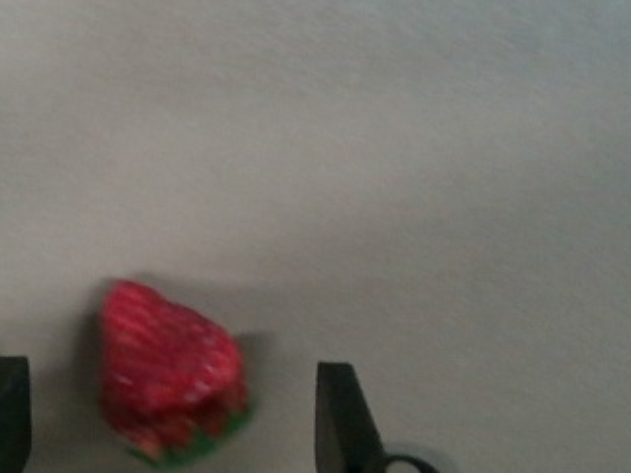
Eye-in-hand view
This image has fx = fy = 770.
I'm curious how wide the small red strawberry at (x=168, y=373) is. 3.1 cm
